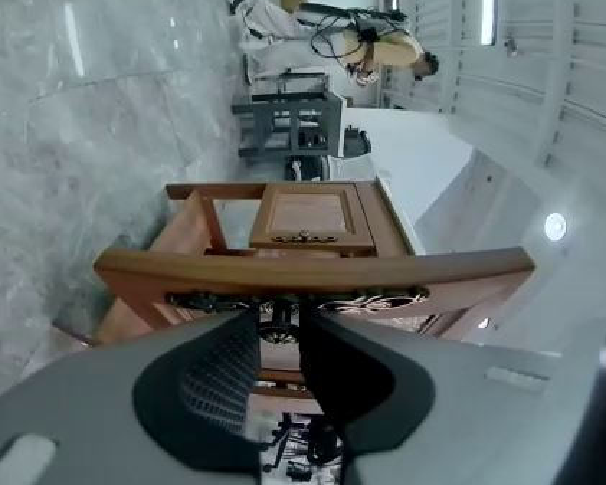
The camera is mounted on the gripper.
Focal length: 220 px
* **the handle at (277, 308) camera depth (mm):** 118
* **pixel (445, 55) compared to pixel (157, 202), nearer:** pixel (157, 202)
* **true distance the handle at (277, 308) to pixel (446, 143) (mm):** 4494
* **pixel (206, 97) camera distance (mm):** 879
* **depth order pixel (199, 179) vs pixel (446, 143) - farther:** pixel (446, 143)
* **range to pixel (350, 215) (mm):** 548
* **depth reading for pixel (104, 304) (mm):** 452
